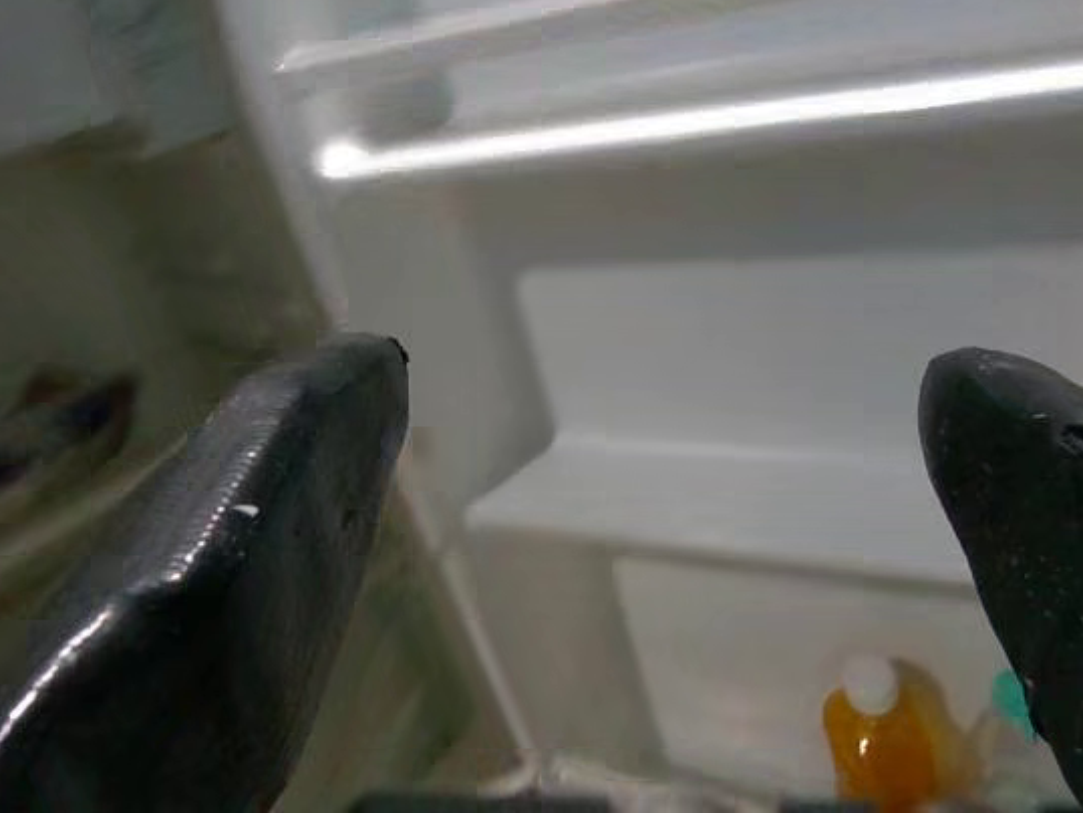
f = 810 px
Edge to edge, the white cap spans 3.3 cm.
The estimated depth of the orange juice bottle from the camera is 46.2 cm.
